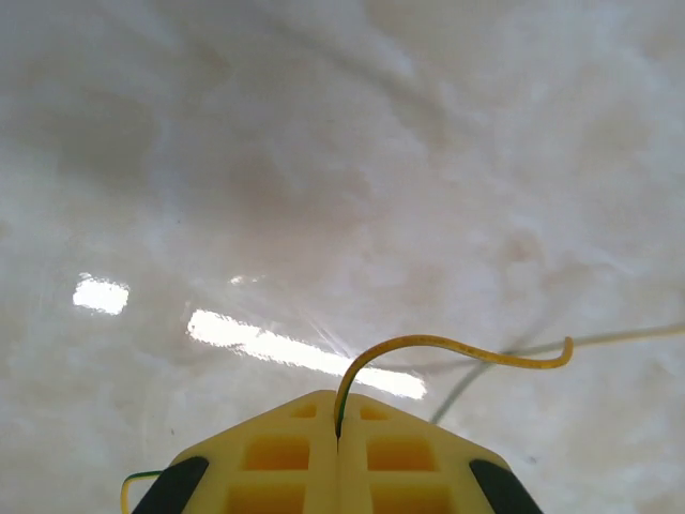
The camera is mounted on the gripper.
I need to know: is the spot at column 343, row 432 nearer the camera than the spot at column 86, row 369 is?
=> yes
Estimate how far from the lens the spot at column 593, row 221 is.
=> 159 millimetres
Who's farther from the camera here, the spot at column 473, row 425 or the spot at column 633, row 155?
=> the spot at column 473, row 425
